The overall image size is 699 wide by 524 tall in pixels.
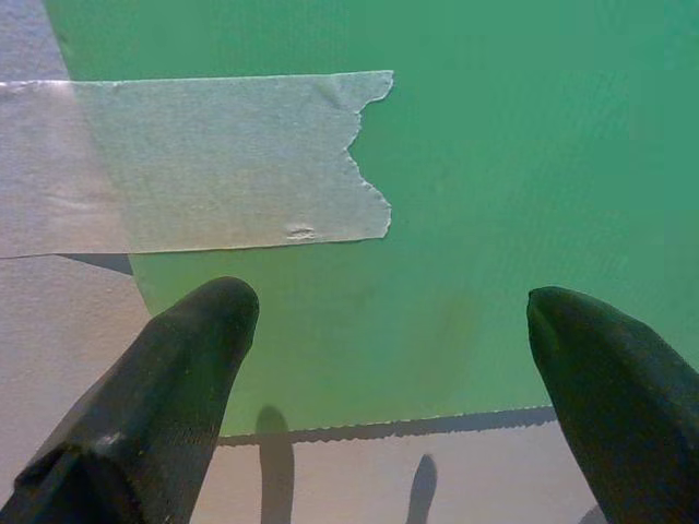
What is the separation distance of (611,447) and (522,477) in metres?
0.235

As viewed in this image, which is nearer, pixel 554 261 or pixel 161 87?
pixel 161 87

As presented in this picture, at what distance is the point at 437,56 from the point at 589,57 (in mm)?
45

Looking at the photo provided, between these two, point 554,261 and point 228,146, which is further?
point 554,261

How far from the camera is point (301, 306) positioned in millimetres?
160

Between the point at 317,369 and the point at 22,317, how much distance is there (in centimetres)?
10.6

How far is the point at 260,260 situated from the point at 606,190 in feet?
0.397

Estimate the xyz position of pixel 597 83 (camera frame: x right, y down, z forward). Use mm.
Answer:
(72, -52, 131)

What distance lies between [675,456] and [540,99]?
104mm

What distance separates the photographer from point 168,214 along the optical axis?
0.134m

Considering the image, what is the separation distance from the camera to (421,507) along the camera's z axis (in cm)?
27.6

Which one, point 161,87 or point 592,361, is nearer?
point 592,361

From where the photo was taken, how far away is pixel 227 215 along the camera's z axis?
0.450 ft

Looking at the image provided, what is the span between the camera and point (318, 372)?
0.181 meters

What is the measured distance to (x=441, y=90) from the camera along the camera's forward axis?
125 millimetres

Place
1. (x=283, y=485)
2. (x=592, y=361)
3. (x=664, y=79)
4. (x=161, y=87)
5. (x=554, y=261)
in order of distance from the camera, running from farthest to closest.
(x=283, y=485) → (x=554, y=261) → (x=664, y=79) → (x=161, y=87) → (x=592, y=361)

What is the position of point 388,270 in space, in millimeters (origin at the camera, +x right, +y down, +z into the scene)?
(12, 3, 159)

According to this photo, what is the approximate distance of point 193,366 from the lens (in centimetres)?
7.1

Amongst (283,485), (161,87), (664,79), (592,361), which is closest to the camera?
(592,361)

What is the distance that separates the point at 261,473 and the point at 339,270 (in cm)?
13.3

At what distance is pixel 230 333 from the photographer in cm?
8.6

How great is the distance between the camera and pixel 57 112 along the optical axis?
0.375 ft

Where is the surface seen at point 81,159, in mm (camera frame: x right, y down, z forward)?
(-75, -28, 121)
